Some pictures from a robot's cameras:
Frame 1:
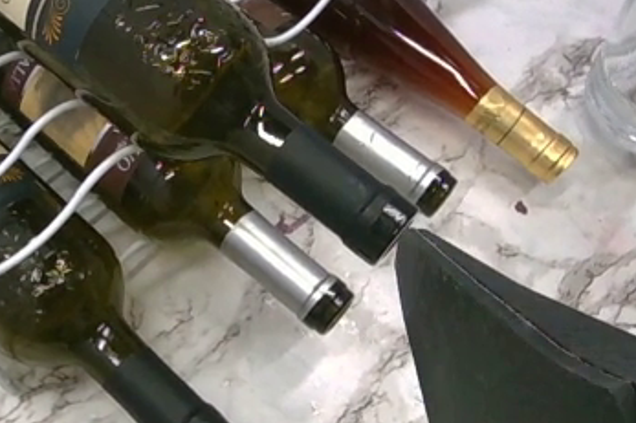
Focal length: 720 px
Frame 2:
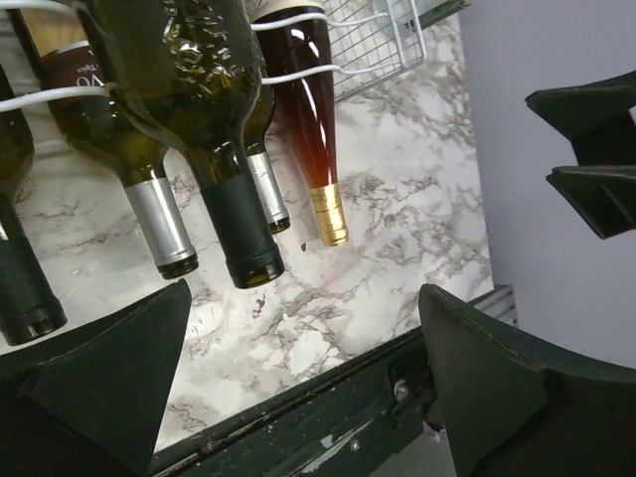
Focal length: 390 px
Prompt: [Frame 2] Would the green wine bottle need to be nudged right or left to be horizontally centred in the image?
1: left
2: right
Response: 2

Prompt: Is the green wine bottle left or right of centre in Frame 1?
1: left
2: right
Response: 1

